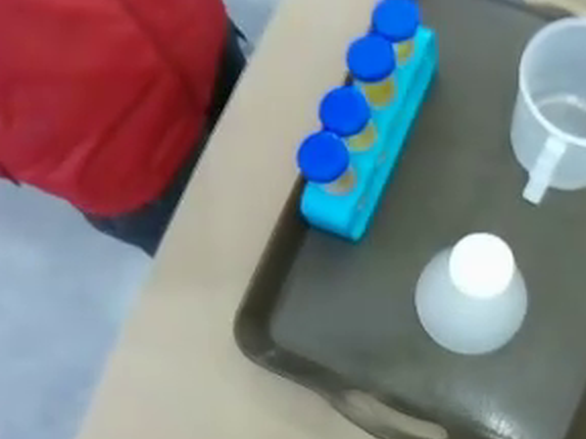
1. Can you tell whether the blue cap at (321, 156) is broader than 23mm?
Yes.
